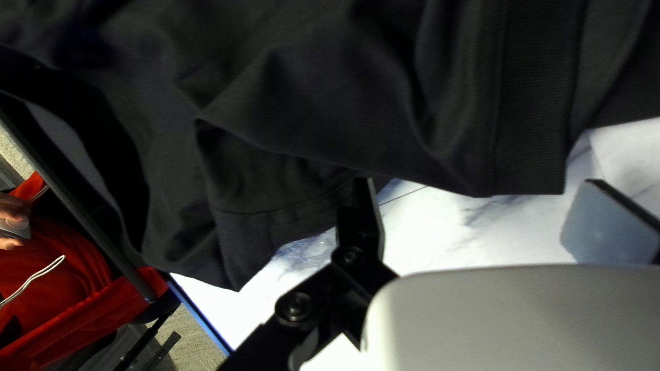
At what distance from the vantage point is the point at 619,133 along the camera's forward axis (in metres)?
0.167

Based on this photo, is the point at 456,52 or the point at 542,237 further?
the point at 542,237

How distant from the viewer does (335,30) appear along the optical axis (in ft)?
0.517

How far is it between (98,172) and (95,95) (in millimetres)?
51

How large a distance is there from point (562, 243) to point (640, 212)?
0.037m

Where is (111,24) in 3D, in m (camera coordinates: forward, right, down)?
(0.195, -0.113, -0.087)

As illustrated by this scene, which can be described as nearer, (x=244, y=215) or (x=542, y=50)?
(x=542, y=50)

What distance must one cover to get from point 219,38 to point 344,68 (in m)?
0.068

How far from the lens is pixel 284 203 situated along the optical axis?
7.68 inches

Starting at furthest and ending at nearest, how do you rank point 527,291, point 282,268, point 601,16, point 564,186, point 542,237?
point 282,268 > point 542,237 > point 564,186 > point 601,16 > point 527,291

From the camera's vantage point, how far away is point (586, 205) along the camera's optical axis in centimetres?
13.7

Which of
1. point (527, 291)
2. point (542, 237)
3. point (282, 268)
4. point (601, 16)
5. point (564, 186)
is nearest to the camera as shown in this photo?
point (527, 291)

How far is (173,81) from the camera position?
18.9 centimetres

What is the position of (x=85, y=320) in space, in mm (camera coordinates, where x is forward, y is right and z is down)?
(768, -500, 284)

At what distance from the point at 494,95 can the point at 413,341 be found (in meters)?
0.128

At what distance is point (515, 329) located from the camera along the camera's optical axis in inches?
2.53

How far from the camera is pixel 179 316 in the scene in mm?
1756

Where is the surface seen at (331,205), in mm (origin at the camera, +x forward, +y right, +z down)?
(202, 5, 10)

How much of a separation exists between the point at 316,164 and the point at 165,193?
95 mm

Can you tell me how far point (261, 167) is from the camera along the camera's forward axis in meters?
0.194

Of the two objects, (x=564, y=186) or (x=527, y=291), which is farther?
(x=564, y=186)

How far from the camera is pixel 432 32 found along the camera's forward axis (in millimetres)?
155

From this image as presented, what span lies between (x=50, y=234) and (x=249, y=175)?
0.798 meters
